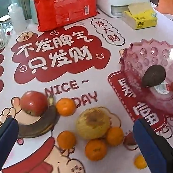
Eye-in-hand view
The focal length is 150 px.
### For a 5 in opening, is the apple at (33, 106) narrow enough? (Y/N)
Y

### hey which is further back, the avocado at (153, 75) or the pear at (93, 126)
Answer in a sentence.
Of the avocado at (153, 75) and the pear at (93, 126), the camera is farther from the avocado.

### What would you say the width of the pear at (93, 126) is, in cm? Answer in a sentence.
The breadth of the pear at (93, 126) is about 6.8 cm.

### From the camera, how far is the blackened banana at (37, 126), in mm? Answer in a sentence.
The distance from the camera to the blackened banana at (37, 126) is 316 mm.

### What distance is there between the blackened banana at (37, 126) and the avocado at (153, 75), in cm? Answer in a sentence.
The distance of the blackened banana at (37, 126) from the avocado at (153, 75) is about 31.3 cm.

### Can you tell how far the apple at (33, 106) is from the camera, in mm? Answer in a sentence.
The distance from the camera to the apple at (33, 106) is 324 mm.

